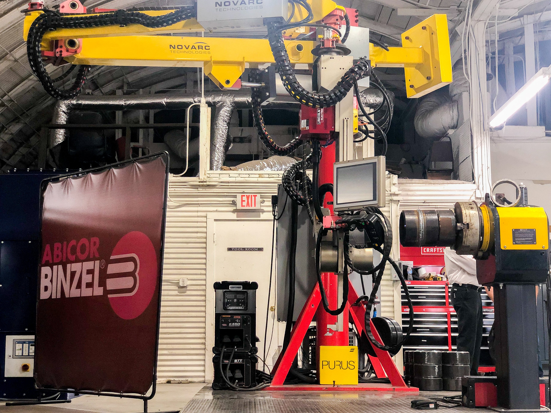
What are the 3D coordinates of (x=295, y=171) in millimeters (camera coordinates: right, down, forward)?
(152, -274, 4301)

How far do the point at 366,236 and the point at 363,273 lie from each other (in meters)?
0.28

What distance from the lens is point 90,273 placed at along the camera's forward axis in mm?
4498

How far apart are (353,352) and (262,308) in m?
3.24

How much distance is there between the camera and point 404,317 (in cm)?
741

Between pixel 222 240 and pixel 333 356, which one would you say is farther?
pixel 222 240

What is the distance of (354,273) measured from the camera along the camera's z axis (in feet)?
18.4

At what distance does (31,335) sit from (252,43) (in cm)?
335

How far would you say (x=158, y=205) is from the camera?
4.18 metres

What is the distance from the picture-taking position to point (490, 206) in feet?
10.6

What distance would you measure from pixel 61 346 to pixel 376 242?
9.25 ft

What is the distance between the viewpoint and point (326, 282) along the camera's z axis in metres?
4.21

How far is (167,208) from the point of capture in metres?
7.46

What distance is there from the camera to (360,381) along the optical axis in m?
4.33

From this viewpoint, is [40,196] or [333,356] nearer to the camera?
[333,356]

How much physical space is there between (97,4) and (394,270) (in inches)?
214

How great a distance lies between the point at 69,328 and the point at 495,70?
7783mm

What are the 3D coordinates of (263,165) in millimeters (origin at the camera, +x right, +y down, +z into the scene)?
(-165, -562, 7555)

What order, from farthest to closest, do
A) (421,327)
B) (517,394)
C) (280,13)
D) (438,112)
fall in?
(438,112), (421,327), (280,13), (517,394)

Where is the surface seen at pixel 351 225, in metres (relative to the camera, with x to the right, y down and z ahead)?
(0.51, 0.12, 3.68)

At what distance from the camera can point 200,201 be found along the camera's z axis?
7335mm

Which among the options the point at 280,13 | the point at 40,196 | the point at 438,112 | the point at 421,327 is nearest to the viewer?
the point at 280,13

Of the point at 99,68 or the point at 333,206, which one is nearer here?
the point at 333,206
